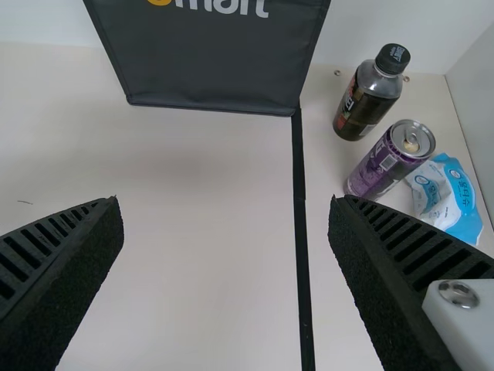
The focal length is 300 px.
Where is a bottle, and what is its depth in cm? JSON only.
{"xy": [376, 84], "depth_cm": 41.9}
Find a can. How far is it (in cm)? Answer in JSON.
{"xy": [407, 143], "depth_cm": 35.3}
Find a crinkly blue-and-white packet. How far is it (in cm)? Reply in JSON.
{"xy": [443, 192], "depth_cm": 42.6}
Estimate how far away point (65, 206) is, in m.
0.444
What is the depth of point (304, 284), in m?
0.422
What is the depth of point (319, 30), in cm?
39.8
